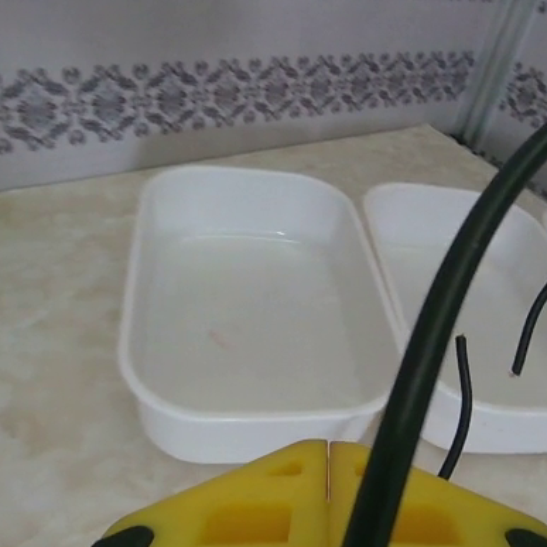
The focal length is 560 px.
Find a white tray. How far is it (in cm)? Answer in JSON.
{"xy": [259, 344], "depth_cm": 39.6}
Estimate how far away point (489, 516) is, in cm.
6.7
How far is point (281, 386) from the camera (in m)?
0.371
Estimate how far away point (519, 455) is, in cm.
36.8
